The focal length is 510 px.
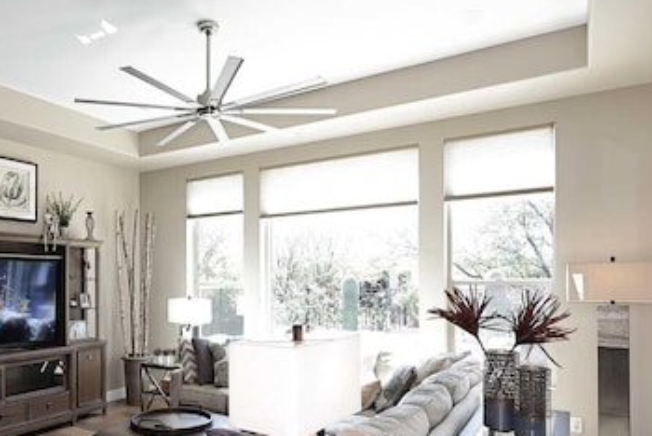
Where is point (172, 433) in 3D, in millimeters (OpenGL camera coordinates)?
(-964, -1351, -2972)

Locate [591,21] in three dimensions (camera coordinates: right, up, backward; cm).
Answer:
(142, 106, -336)

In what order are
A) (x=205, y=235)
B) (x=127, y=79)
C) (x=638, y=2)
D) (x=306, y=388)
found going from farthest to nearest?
(x=205, y=235) → (x=127, y=79) → (x=638, y=2) → (x=306, y=388)

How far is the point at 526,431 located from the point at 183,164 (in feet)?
16.0

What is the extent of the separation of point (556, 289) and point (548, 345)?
450 mm

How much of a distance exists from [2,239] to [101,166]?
1737 millimetres

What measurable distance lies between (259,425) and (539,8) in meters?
3.38

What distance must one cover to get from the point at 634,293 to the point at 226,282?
385cm

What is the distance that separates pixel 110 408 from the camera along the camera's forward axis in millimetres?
5248

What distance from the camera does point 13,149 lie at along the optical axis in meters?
4.82

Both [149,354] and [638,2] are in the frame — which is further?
[149,354]

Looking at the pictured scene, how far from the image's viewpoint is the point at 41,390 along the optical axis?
4.36 meters

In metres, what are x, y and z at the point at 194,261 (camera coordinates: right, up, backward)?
(-1.65, -0.55, -6.16)

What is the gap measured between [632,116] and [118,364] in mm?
5511

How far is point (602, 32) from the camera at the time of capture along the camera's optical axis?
3.50m

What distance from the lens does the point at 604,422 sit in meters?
3.88

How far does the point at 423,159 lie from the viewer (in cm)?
502

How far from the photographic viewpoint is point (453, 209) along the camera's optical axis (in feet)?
16.1

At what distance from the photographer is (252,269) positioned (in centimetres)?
568

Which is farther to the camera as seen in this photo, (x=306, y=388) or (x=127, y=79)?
(x=127, y=79)

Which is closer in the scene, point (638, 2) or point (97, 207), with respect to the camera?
point (638, 2)

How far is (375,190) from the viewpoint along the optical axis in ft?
17.3

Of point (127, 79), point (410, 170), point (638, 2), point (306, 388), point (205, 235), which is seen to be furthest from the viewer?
point (205, 235)
